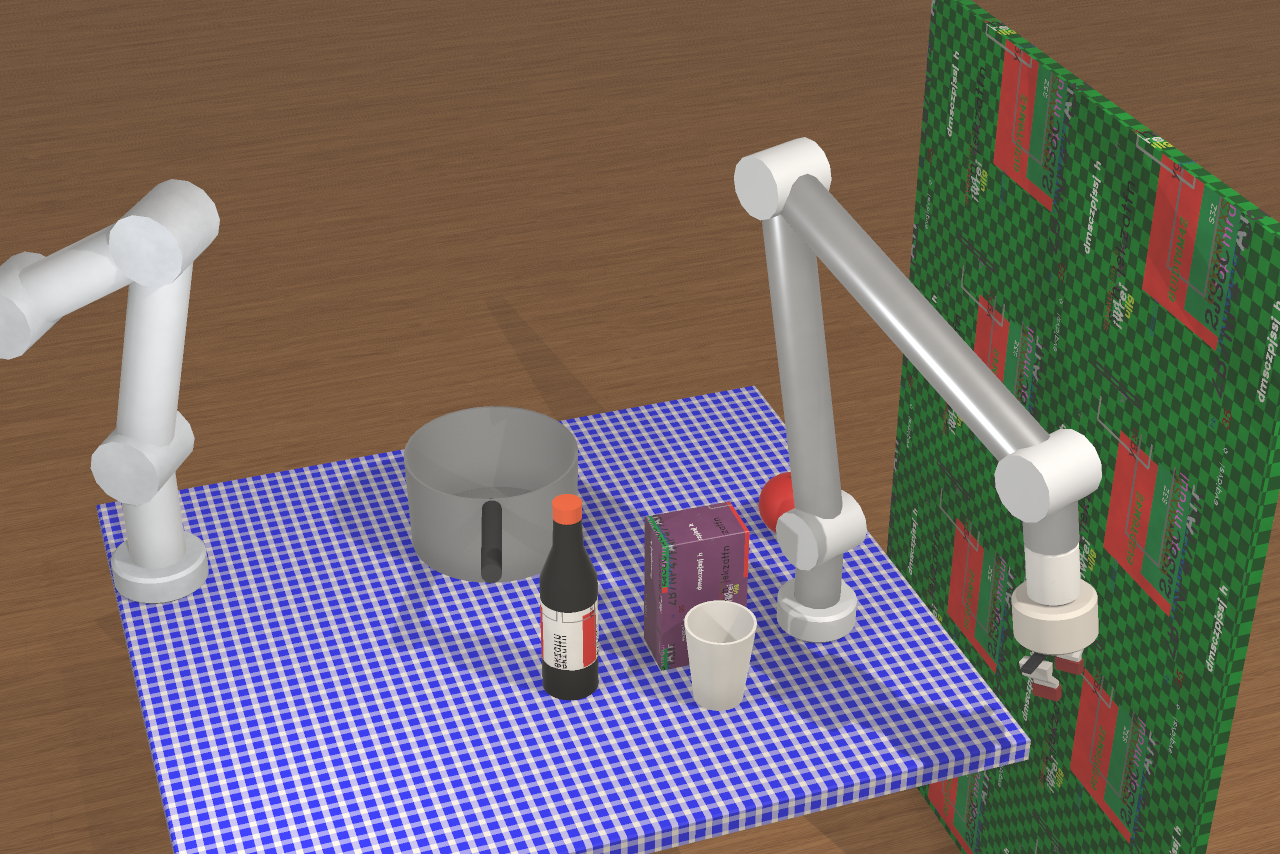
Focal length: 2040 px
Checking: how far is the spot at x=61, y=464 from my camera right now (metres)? 3.72 m.
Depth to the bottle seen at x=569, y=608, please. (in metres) 2.08 m.
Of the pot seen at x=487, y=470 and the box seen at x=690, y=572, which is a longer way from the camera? The pot.
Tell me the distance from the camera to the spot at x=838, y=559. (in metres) 2.20 m.
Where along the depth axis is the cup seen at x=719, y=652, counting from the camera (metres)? 2.08 m.
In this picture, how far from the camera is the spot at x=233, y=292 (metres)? 4.28 m.
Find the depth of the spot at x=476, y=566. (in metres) 2.31 m.
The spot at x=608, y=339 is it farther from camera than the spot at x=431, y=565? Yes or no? Yes.
